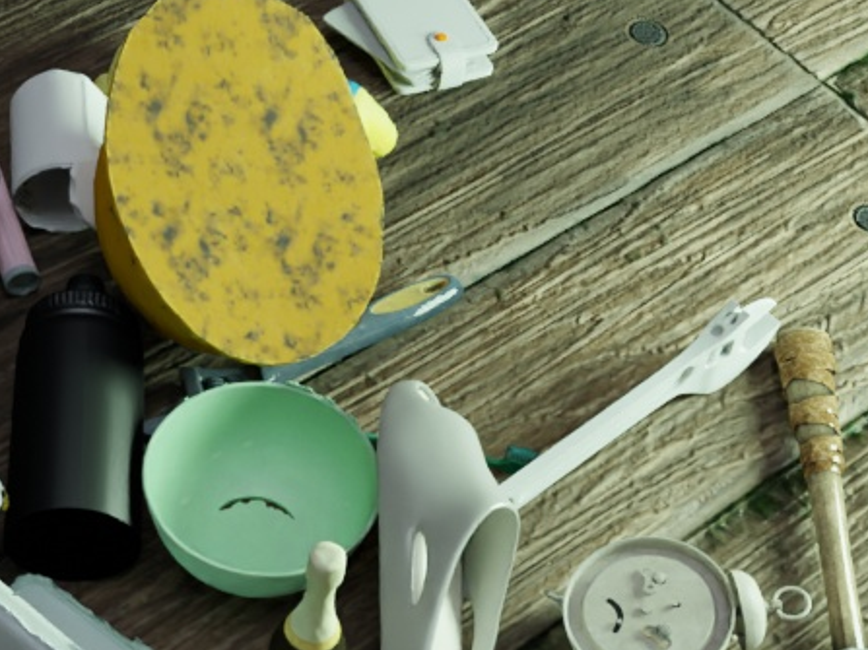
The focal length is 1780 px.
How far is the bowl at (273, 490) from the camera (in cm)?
114.0
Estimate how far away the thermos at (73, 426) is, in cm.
116.2
